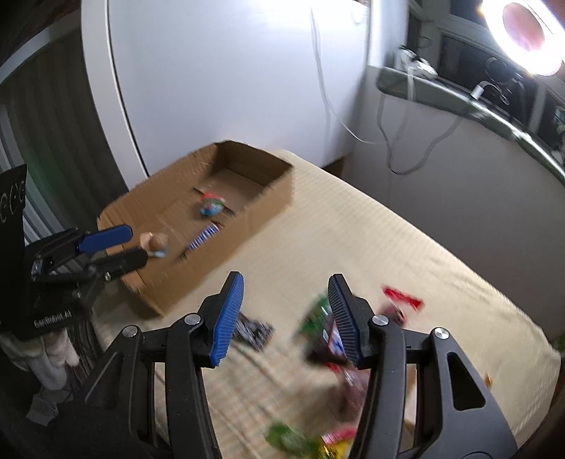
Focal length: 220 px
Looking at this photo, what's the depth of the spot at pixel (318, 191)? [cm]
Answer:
Roughly 34.7 cm
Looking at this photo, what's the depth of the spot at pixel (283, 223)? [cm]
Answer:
Roughly 30.1 cm
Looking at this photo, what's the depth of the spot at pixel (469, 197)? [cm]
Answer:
Roughly 43.1 cm
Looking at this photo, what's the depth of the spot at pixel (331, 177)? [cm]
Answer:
Roughly 37.4 cm
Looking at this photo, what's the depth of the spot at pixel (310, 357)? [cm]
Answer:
Roughly 17.9 cm
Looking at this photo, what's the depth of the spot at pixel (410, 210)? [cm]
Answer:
Roughly 61.6 cm
